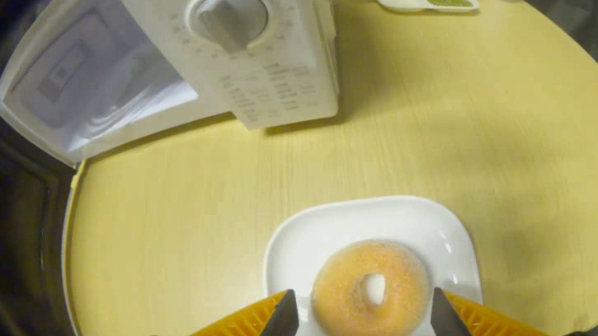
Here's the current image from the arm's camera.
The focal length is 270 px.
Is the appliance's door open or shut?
Open
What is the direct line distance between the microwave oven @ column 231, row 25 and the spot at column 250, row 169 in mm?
140 mm
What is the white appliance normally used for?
Heating food
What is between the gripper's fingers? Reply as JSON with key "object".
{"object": "ring-shaped bread, like a bagel or donut"}
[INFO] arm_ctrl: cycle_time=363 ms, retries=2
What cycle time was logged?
The logged cycle time was 363 ms.
